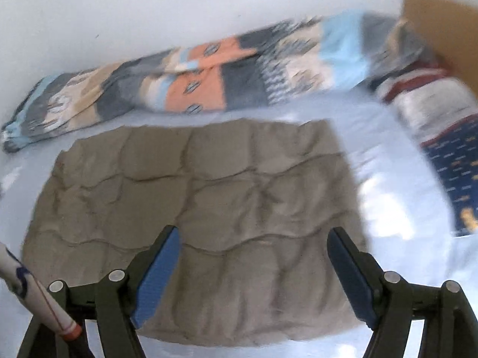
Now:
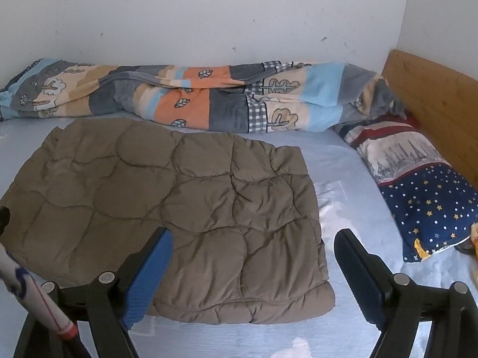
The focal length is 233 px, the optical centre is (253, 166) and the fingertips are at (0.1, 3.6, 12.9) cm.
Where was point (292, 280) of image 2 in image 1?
[334, 292]
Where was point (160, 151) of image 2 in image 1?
[168, 156]
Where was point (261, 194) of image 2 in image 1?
[290, 188]
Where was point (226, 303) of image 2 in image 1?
[260, 329]
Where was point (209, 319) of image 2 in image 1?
[246, 345]
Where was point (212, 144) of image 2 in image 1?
[226, 136]
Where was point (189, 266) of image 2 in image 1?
[215, 296]
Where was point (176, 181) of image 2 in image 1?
[190, 191]
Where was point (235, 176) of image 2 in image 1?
[258, 170]
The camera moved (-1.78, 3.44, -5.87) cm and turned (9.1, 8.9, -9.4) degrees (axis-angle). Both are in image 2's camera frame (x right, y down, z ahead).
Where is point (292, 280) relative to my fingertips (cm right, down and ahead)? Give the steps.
Match in image 1: (334, 292)
Lens distortion: too large to triangulate
Depth by eye: about 23.2 cm
Right of the camera: about 4.2 cm
Down from the camera: about 12.5 cm
Offset = (right, down, depth) - fingertips = (4.2, 12.5, 23.2) - (0.1, 3.6, 12.9) = (4.1, 8.9, 10.3) cm
Is that point where the fingertips would close? no
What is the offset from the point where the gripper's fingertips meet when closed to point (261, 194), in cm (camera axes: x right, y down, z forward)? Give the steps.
Match in image 1: (290, 188)
Lens distortion: small
Corrected for the turn = (290, 188) rotated by (-9.1, -8.9, 9.4) degrees = (247, 229)
Shift in y = 229 - 194 = 35 px
Pixels from centre = 229 - 166 = 63 px
Depth = (focal length * move down - pixels from centre * move ahead) / shift = (233 * 3.44 - 63 * (-5.87)) / 35 = (801.52 - (-369.81)) / 35 = 1171.33 / 35 = 33.5 cm
Right of the camera = (x - centre x) * depth / focal length = (261 - 253) * 33.5 / 233 = 1.2 cm
Down from the camera = (y - centre y) * depth / focal length = (194 - 166) * 33.5 / 233 = 4.0 cm
Offset = (right, down, depth) - fingertips = (1.2, 4.0, 33.5) - (0.1, 3.6, 12.9) = (1.1, 0.4, 20.6) cm
Is that point where the fingertips would close? no
